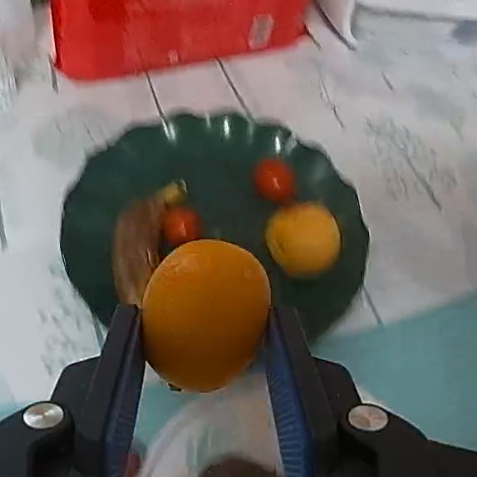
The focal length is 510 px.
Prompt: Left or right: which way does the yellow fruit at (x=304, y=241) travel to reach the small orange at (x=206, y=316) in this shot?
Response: Left

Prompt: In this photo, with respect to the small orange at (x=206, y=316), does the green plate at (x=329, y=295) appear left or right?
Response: Right

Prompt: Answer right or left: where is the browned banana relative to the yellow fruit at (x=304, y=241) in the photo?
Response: Left

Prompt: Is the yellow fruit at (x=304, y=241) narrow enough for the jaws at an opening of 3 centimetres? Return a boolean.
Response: False

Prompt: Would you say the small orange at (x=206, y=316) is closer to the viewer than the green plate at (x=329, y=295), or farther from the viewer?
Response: Closer

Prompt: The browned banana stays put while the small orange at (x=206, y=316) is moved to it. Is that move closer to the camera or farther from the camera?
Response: Farther

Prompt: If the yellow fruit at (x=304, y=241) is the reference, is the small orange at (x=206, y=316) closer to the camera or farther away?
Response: Closer

